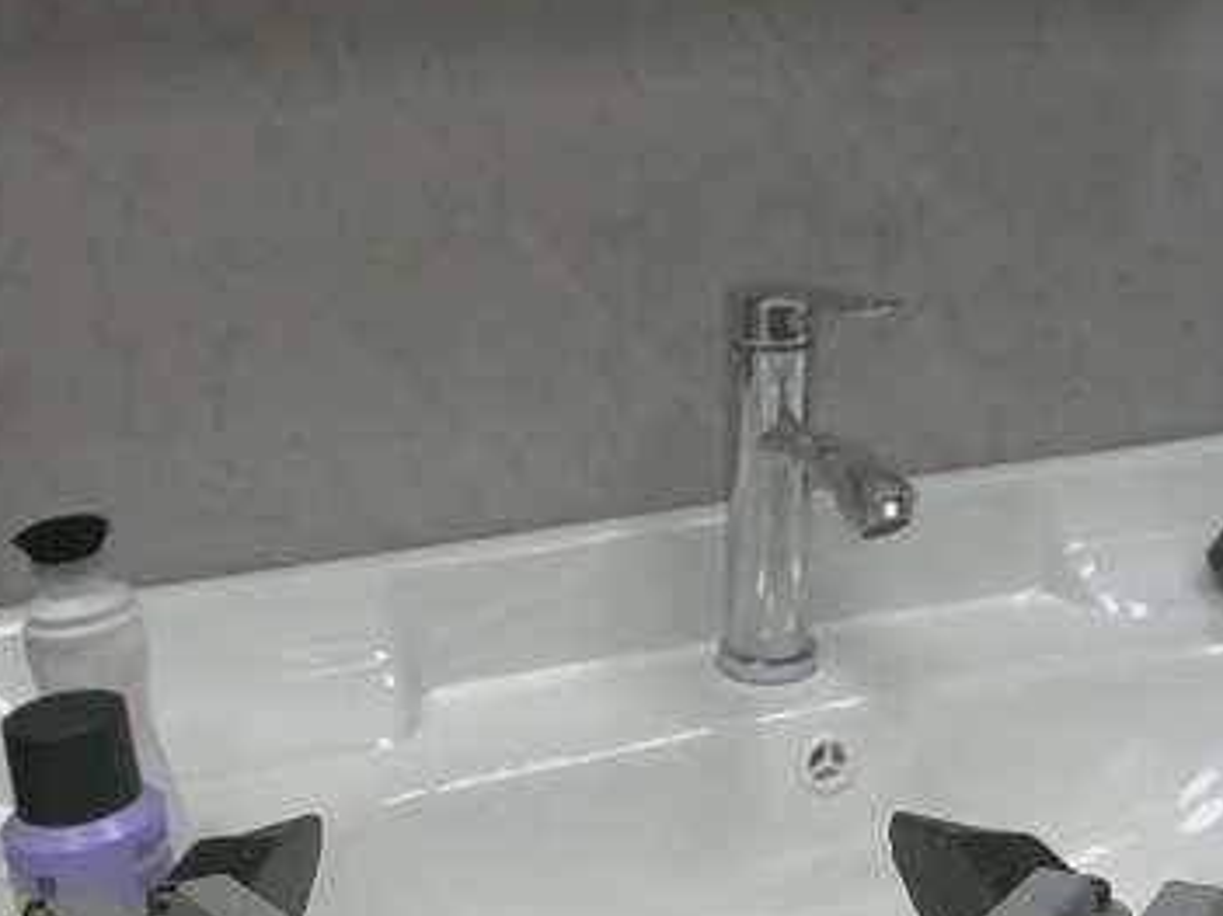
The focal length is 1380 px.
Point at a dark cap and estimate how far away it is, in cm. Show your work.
Pixel: (60, 538)
Endpoints: (16, 546), (106, 533)
Apparent span = sqrt((106 - 16)**2 + (546 - 533)**2) = 91 px
Physical span ~ 3.0 cm
Distance = focal length * physical span / apparent span = 1380 * 3.0 / 91 = 45.5 cm
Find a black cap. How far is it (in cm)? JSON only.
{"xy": [74, 792], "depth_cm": 36.1}
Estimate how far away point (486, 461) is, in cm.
68.5
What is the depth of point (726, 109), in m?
0.670
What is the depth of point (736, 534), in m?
0.652
